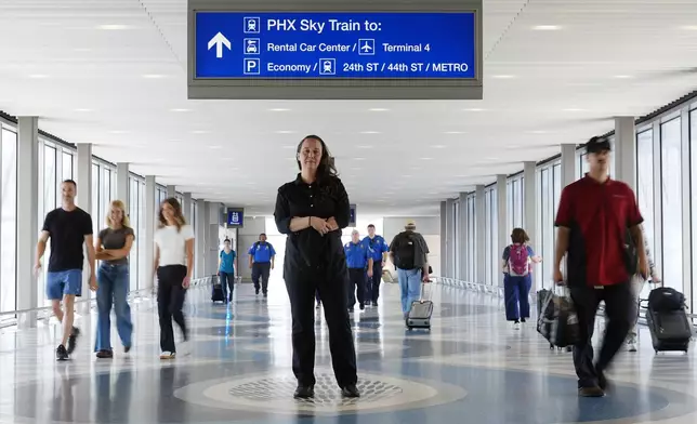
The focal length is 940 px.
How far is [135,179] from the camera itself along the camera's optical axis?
33188 millimetres

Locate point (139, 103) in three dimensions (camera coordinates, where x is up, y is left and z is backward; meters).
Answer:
(1.87, 3.60, -16.11)

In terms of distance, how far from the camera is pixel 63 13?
992cm

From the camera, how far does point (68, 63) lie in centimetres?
1258

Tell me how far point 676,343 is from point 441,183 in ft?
82.3

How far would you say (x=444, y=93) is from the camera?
324 inches

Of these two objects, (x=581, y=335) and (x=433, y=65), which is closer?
(x=581, y=335)

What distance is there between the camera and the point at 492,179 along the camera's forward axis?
33844mm

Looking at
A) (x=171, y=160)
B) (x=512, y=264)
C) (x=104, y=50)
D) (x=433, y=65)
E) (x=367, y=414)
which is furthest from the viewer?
(x=171, y=160)

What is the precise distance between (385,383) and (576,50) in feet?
20.0

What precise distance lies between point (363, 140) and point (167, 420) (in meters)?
16.0

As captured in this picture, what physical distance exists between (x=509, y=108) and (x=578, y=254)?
10518mm

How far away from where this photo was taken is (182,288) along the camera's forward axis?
973 centimetres

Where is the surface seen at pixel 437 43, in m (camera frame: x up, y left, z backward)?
(1.48, -0.79, -8.27)

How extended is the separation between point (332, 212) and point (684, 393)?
9.84 feet

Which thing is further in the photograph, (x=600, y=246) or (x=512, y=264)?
(x=512, y=264)

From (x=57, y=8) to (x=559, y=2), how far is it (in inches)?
203

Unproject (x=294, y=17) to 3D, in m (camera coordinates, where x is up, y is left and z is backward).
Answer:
(1.70, 0.47, -8.22)

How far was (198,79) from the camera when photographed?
8156 millimetres

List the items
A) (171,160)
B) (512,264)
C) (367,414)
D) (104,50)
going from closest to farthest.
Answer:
(367,414) < (104,50) < (512,264) < (171,160)

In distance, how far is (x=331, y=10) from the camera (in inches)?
325

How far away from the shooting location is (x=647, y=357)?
10039mm
